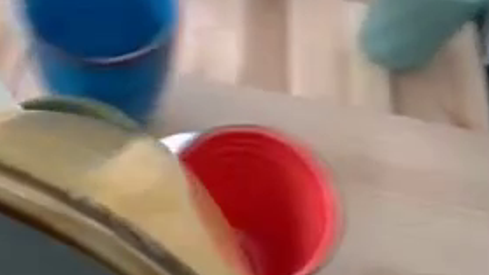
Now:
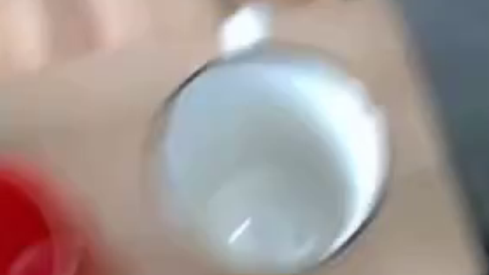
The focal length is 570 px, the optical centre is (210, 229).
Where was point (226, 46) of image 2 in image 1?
[404, 134]
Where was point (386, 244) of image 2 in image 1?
out of view
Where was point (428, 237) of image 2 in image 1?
out of view
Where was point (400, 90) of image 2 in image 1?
out of view
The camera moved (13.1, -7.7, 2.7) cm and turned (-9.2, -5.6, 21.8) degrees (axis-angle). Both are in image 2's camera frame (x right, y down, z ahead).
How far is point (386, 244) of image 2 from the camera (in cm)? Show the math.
Same point in image 1: out of view, so can't triangulate
Depth by eye ~ 33.0 cm
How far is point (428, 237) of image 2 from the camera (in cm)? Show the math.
Same point in image 1: out of view, so can't triangulate
Depth by eye ~ 32.8 cm
